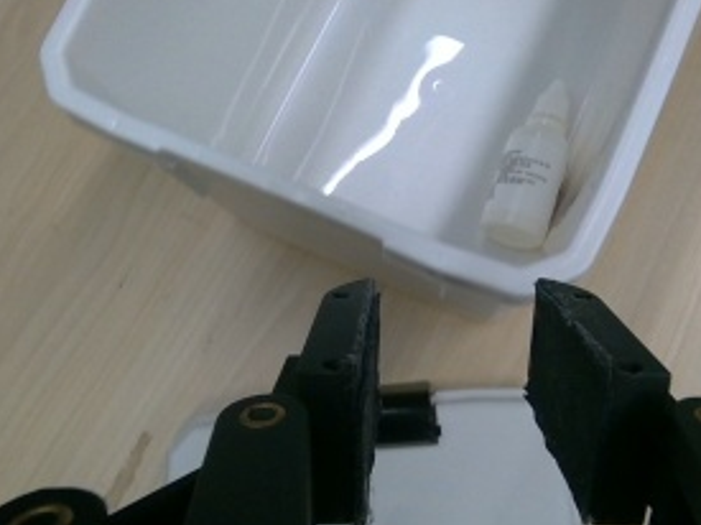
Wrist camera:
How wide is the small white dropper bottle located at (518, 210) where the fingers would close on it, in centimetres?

The width across the small white dropper bottle located at (518, 210) works out to 3 cm.

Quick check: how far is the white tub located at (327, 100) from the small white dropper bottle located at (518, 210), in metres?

The small white dropper bottle located at (518, 210) lies at a distance from the white tub located at (327, 100) of about 0.12 m.

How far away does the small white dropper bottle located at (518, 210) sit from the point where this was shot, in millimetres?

Measured from the camera, the small white dropper bottle located at (518, 210) is 263 mm away.

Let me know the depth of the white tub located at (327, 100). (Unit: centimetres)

Relative to the camera, the white tub located at (327, 100) sits at a depth of 30 cm.

